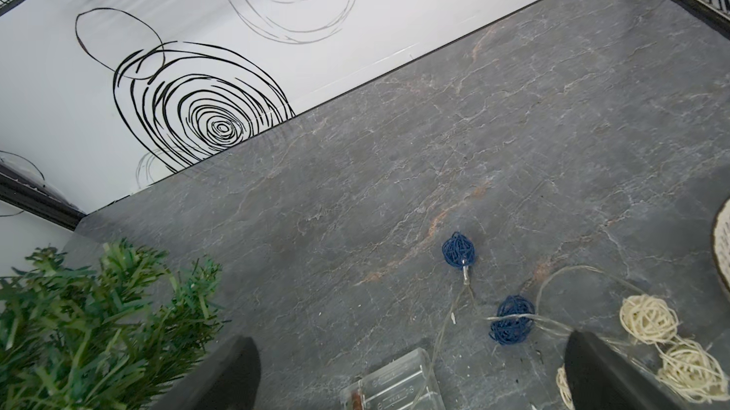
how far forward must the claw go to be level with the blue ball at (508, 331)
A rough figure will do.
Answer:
Something like 0.11 m.
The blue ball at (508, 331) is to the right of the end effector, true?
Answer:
yes
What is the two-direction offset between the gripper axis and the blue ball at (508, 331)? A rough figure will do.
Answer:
It's 0.07 m to the right and 0.13 m down.
